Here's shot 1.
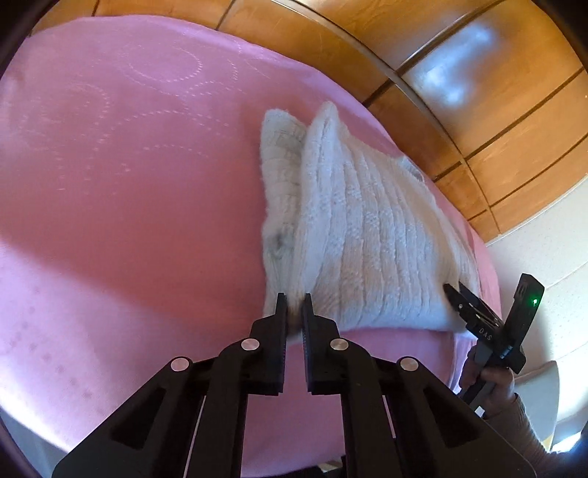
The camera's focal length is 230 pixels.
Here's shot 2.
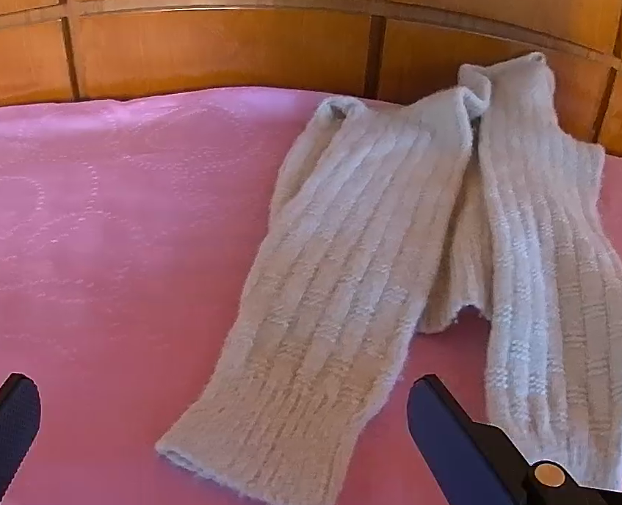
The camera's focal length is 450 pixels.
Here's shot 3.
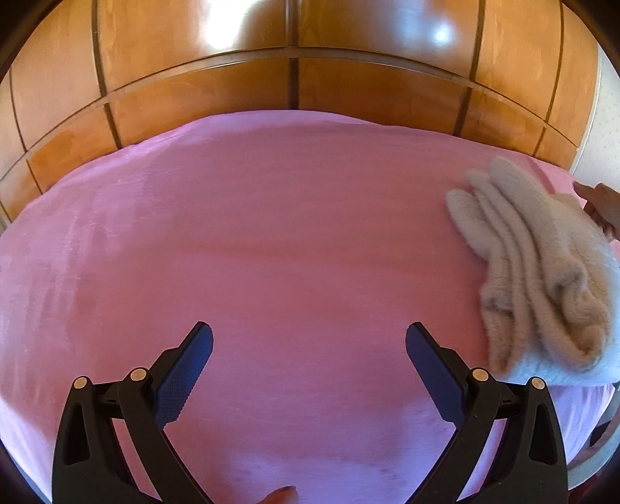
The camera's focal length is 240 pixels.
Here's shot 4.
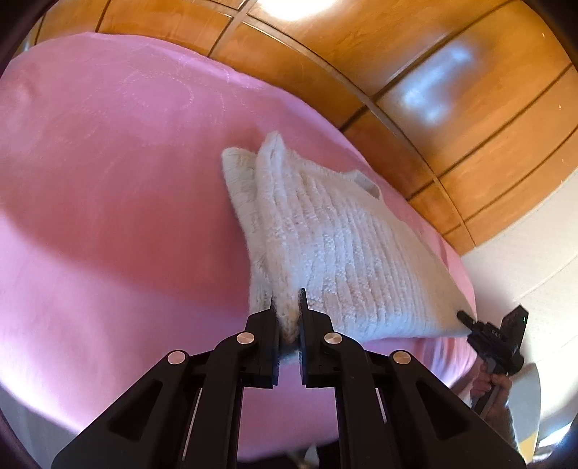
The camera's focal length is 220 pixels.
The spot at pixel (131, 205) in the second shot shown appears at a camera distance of 338 mm.
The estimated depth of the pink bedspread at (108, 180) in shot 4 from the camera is 121 mm.
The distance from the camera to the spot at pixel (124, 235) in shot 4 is 116 mm.
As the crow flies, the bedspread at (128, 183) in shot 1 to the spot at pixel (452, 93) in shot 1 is 672 mm.
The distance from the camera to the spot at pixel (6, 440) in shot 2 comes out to 75 mm.
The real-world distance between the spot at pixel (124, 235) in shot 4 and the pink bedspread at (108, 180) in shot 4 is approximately 51 mm.
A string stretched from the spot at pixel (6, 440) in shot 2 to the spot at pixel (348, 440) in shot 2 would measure 153 mm.
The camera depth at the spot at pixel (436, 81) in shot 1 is 362 mm.
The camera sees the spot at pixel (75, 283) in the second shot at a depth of 267 mm.
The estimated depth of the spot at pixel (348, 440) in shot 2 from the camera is 195 mm.
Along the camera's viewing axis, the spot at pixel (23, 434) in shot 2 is 83 mm out.
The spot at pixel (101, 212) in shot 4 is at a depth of 109 mm.
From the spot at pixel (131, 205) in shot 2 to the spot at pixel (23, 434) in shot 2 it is 278 mm.
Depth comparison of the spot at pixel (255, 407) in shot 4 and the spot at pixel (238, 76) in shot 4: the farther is the spot at pixel (238, 76) in shot 4.
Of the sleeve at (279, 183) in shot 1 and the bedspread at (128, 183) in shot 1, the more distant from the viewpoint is the sleeve.
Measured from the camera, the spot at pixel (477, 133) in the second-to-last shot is 425 mm away.
